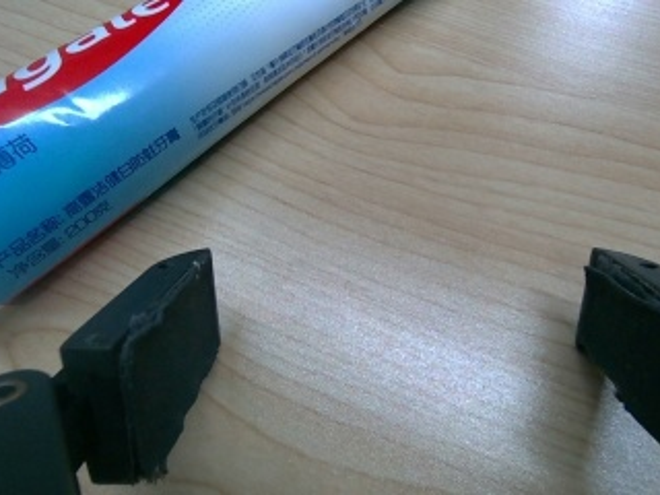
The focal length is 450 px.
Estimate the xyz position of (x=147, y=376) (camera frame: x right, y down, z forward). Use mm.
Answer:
(-26, 18, 65)

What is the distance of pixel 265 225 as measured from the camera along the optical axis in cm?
12.0

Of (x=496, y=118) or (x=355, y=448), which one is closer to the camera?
(x=355, y=448)

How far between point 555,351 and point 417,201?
0.050 meters

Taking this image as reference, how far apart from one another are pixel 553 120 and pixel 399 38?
2.32 inches

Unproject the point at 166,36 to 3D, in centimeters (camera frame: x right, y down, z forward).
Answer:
(-3.9, -5.0, 10.9)

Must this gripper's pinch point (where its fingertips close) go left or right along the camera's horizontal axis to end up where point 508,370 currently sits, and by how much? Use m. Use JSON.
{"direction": "right", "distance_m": 0.024}

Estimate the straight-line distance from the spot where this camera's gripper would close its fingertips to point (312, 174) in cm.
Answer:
3.7

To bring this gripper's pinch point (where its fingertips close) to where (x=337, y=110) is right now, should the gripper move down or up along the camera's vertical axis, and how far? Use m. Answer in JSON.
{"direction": "up", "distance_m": 0.048}

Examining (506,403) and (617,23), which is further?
(617,23)

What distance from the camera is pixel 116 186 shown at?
105mm

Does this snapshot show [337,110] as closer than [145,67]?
No

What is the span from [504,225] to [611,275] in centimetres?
4.1

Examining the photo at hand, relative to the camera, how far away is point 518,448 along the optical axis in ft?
0.297

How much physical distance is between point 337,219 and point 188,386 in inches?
2.29

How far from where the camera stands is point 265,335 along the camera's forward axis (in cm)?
10.6

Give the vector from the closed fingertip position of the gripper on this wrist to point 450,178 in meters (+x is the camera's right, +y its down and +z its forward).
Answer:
(0.018, -0.026, 0.011)

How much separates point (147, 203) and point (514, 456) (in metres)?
0.110

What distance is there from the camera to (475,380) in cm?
9.8

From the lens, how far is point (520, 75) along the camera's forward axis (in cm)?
14.0

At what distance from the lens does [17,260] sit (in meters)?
0.096

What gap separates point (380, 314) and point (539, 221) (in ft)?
0.163

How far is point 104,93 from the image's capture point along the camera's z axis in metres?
0.101

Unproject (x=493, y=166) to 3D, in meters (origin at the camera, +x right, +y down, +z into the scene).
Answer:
(0.047, -0.023, 0.124)

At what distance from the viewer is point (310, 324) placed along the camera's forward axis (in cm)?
10.6
